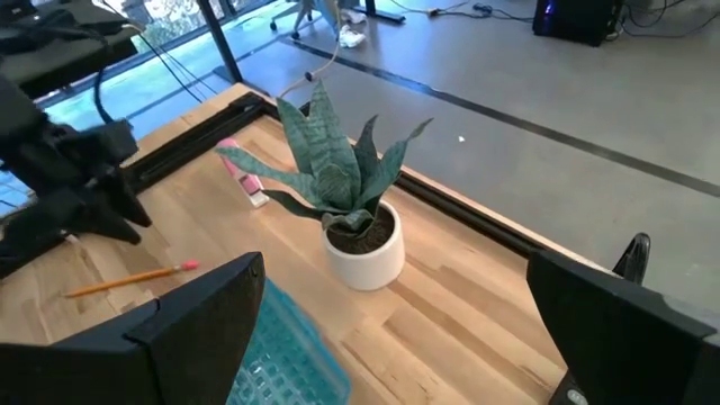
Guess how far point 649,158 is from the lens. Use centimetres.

~186 cm.

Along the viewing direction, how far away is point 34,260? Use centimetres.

~60 cm.

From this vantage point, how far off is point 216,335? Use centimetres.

~8 cm.

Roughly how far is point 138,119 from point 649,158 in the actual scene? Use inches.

~141 in.

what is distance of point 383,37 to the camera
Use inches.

~133 in.

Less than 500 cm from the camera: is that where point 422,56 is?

Yes.

